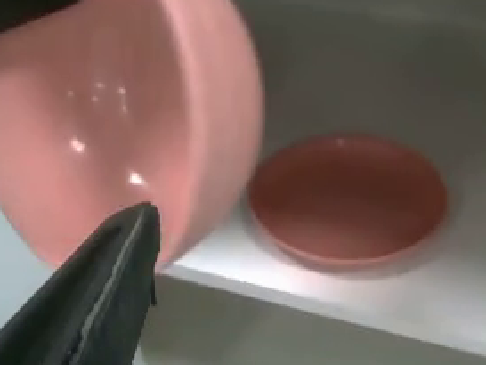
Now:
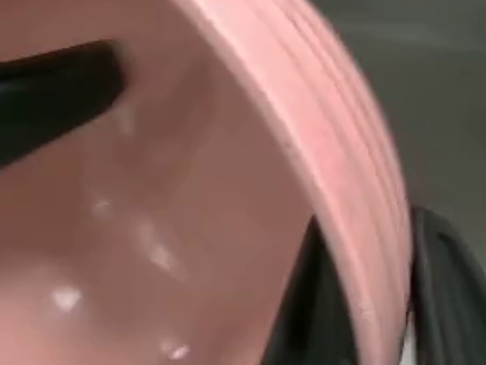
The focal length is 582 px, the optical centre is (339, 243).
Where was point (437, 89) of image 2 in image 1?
[430, 54]
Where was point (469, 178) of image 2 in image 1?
[459, 132]
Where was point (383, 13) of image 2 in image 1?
out of view
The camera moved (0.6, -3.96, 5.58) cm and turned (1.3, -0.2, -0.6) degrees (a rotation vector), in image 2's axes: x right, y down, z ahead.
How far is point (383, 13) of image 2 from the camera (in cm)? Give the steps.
In image 1: out of view, so can't triangulate
Depth ≈ 69.9 cm
